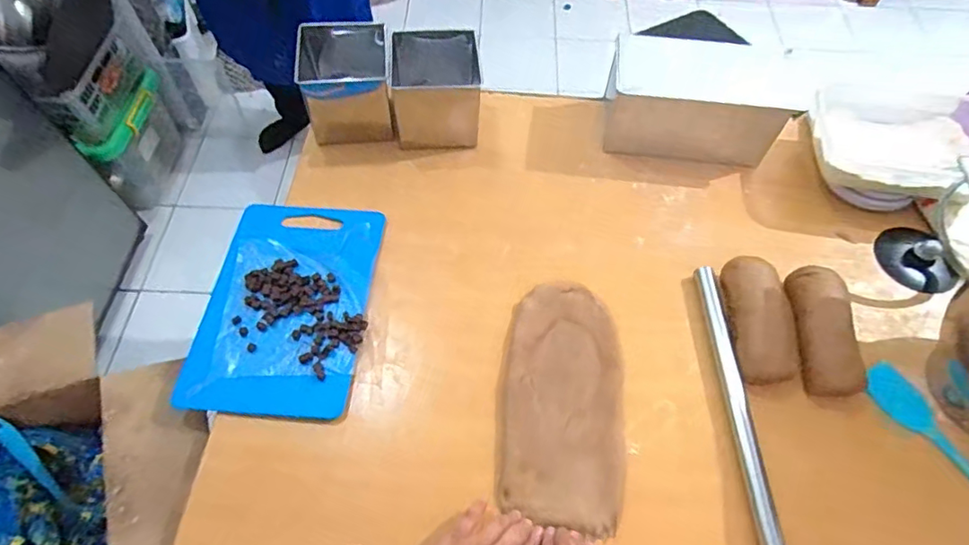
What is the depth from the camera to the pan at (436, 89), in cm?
83.3
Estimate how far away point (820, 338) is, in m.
0.641
